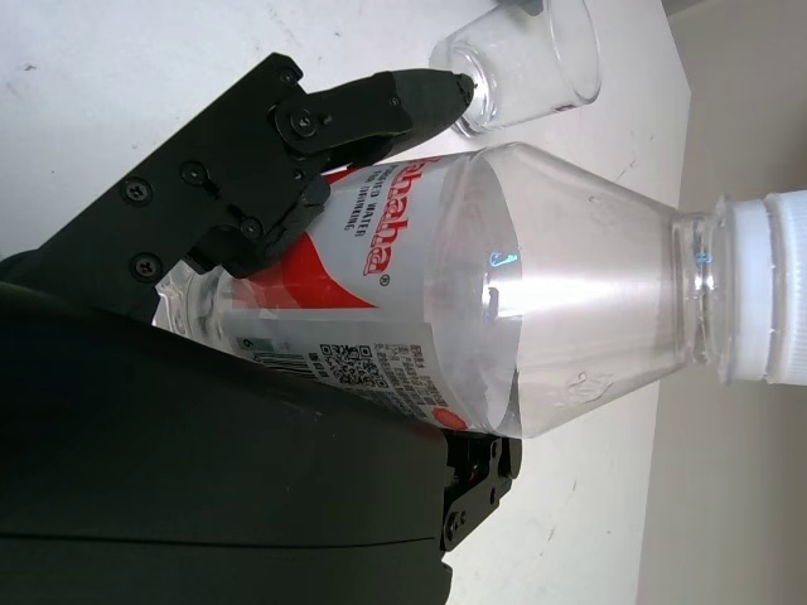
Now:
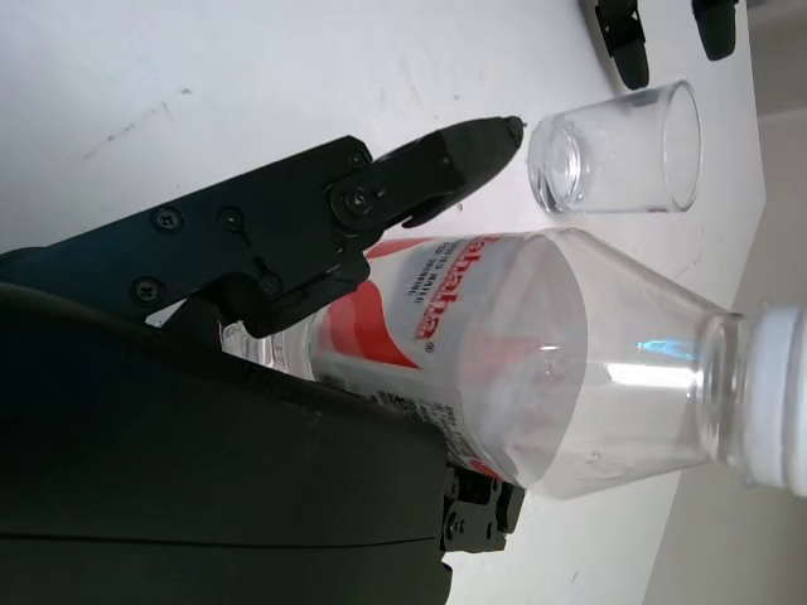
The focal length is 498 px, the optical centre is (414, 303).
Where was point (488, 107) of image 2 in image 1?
[378, 41]
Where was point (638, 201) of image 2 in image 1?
[544, 106]
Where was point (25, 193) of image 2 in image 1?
out of view
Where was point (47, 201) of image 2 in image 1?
out of view
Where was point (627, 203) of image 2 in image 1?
[534, 111]
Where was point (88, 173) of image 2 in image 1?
out of view
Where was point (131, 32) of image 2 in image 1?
out of view
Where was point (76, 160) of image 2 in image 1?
out of view
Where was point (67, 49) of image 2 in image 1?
out of view
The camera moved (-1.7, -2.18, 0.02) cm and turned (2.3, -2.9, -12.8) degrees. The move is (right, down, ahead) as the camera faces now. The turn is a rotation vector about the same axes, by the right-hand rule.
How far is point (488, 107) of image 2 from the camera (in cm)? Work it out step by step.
In image 1: (378, 41)
Lens distortion: small
Without the rotation = (378, 41) rotated by (-2.3, 2.9, 12.8) degrees = (459, 67)
Parallax in y = 67 - 107 = -40 px
Pixels from centre = 67 - 303 = -236 px
Depth = (focal length * move down - pixels from centre * move ahead) / parallax = (498 * (-2.18) - (-236) * 0.02) / (-40) = (-1085.64 - (-4.72)) / (-40) = -1080.92 / (-40) = 27.0 cm
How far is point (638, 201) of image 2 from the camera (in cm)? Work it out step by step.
In image 1: (544, 106)
Lens distortion: small
Without the rotation = (544, 106) rotated by (-2.3, 2.9, 12.8) degrees = (608, 162)
Parallax in y = 162 - 201 = -39 px
Pixels from centre = 162 - 303 = -141 px
Depth = (focal length * move down - pixels from centre * move ahead) / parallax = (498 * (-2.18) - (-141) * 0.02) / (-39) = (-1085.64 - (-2.82)) / (-39) = -1082.82 / (-39) = 27.8 cm
